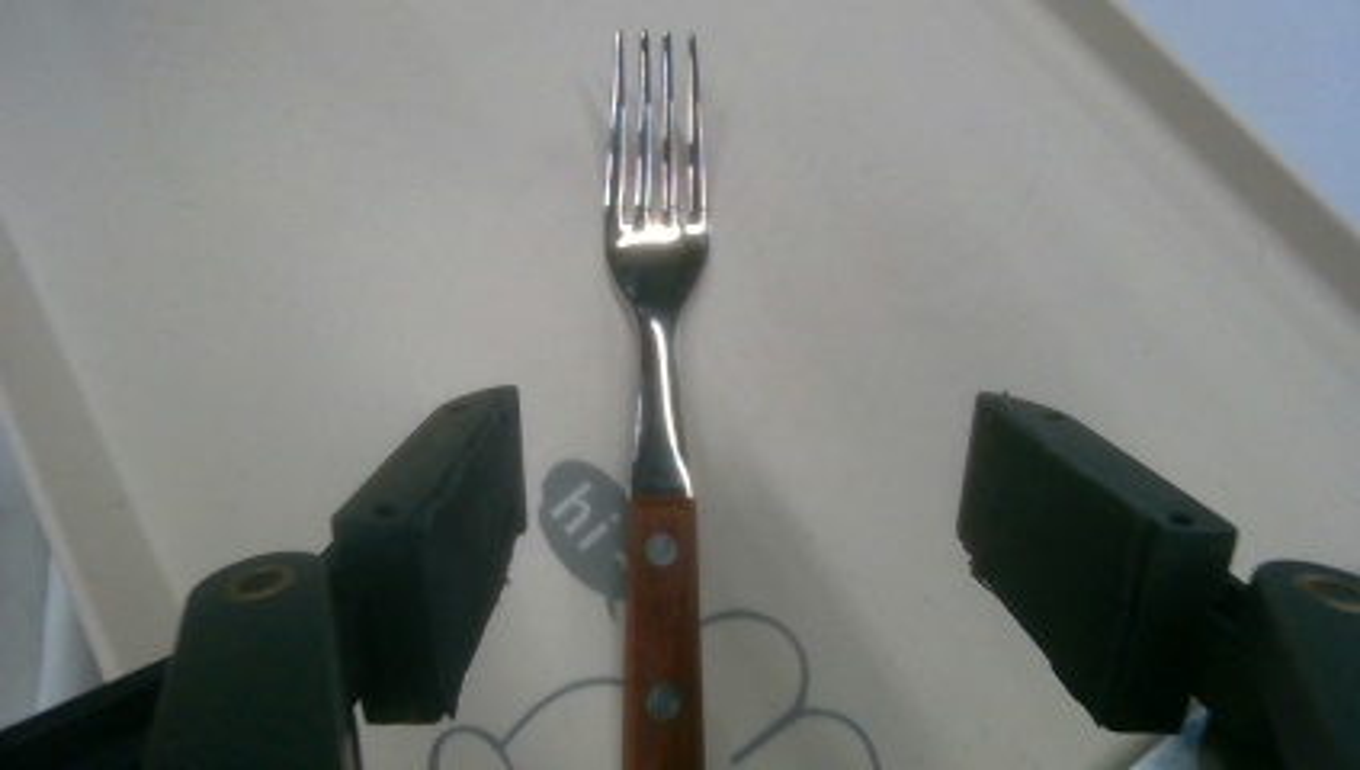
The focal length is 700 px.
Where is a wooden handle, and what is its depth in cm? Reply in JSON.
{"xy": [662, 662], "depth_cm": 12.8}
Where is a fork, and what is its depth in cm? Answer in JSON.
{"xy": [652, 222], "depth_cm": 16.0}
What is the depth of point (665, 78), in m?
0.172
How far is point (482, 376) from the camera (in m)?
0.148
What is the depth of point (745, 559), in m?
0.139
